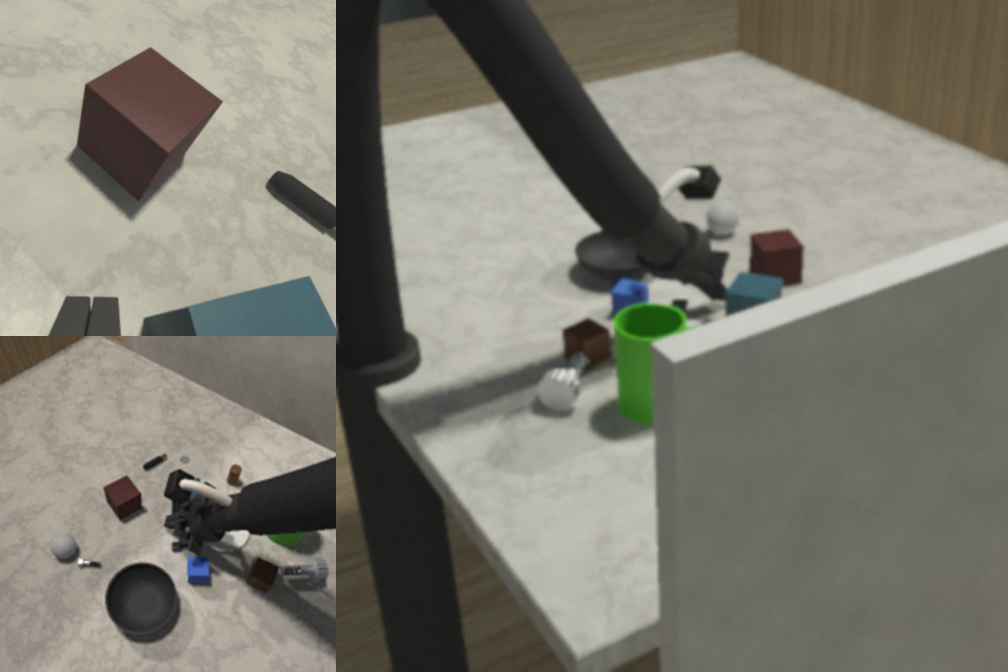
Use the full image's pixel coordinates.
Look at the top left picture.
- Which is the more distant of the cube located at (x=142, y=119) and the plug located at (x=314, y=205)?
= plug
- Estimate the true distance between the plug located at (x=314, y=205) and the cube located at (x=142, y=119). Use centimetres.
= 12.0
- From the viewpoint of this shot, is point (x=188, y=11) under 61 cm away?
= Yes.
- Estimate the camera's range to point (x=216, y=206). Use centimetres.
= 16.7
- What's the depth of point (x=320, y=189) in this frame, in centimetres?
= 20.4
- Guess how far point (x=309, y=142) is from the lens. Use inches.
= 8.9
